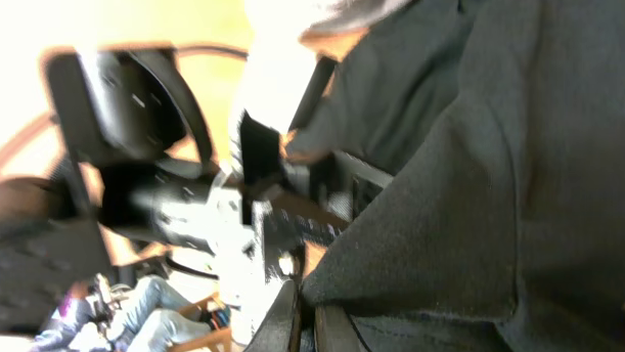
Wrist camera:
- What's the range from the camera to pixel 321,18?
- 15.0 in
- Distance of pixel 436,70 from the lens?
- 13.2 in
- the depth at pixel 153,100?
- 6.8 in
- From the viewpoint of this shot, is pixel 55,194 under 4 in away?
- no
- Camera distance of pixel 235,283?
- 5.9 in
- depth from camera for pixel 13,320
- 6.2 in
